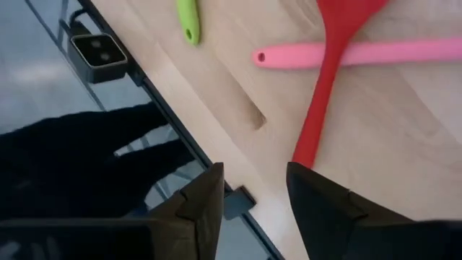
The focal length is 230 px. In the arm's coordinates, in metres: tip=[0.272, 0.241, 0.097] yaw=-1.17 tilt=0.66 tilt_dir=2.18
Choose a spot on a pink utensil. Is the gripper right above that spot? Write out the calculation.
Pink utensil: at (361, 53)
Going straight down, the gripper lands at: (310, 118)
Error right in the picture ~ 0.020 m
Error up in the picture ~ 0.044 m
Picture right, in the arm's axes = (cos(yaw), sin(yaw)) = (cos(-1.17), sin(-1.17)) = (0.390, -0.921)
Picture up, in the arm's axes = (-sin(yaw), cos(yaw)) = (0.921, 0.390)
Move = error right * picture right + error up * picture up = 0.020 * (0.390, -0.921) + 0.044 * (0.921, 0.390) = (0.048, -0.001) m
Goal = tip + move = (0.272, 0.241) + (0.048, -0.001) = (0.320, 0.240) m
Distance to move = sqrt(0.048**2 + (-0.001)**2) = 0.048 m
Lined up (within 0.02 m)? 0.048 >= 0.02, so no
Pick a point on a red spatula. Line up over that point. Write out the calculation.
Red spatula: at (328, 87)
Going straight down, the gripper lands at: (310, 118)
Error right in the picture ~ 0.008 m
Error up in the picture ~ 0.024 m
Picture right, in the arm's axes = (cos(yaw), sin(yaw)) = (cos(-1.17), sin(-1.17)) = (0.390, -0.921)
Picture up, in the arm's axes = (-sin(yaw), cos(yaw)) = (0.921, 0.390)
Move = error right * picture right + error up * picture up = 0.008 * (0.390, -0.921) + 0.024 * (0.921, 0.390) = (0.025, 0.002) m
Goal = tip + move = (0.272, 0.241) + (0.025, 0.002) = (0.297, 0.243) m
Distance to move = sqrt(0.025**2 + 0.002**2) = 0.025 m
Lined up to begin with (within 0.02 m)? 0.025 >= 0.02, so no
